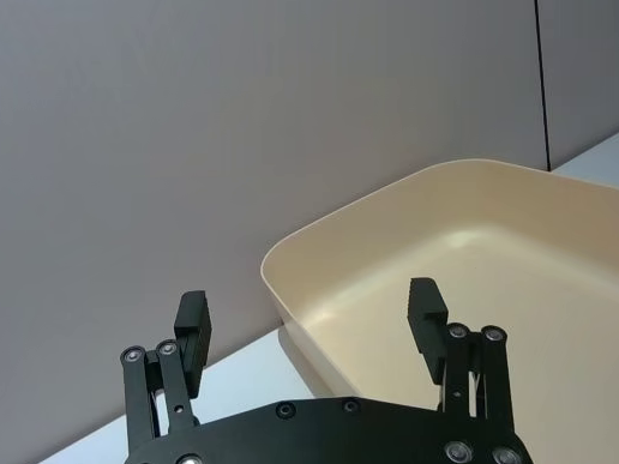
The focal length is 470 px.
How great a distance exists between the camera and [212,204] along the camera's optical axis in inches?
14.91

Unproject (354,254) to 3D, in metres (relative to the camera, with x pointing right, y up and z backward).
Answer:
(0.041, -0.021, -0.445)

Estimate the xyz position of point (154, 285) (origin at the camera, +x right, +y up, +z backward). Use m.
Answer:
(-0.126, -0.044, -0.377)

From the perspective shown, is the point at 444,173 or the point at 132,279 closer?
the point at 132,279

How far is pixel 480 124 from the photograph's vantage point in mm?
502

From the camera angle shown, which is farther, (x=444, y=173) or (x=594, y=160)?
(x=594, y=160)

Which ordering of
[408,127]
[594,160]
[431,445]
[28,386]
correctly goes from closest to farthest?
[431,445] < [28,386] < [408,127] < [594,160]

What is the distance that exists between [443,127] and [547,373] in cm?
25.3

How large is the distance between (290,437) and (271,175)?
0.975ft

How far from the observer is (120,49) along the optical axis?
304 millimetres

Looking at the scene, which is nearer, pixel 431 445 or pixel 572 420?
pixel 431 445

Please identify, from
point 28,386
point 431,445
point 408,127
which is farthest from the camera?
point 408,127

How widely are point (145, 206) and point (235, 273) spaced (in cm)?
10.2

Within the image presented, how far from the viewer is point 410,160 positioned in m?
0.47

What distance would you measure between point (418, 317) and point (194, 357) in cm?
7.9

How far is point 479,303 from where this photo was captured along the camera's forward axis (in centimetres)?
38.9

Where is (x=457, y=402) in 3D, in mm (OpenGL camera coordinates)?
(42, -49, -139)

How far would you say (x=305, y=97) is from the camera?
1.270 ft

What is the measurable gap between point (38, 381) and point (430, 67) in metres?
0.43

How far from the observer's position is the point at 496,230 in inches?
18.21

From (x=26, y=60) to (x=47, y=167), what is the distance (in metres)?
0.07

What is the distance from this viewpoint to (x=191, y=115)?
34.4cm

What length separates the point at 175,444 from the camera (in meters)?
0.12
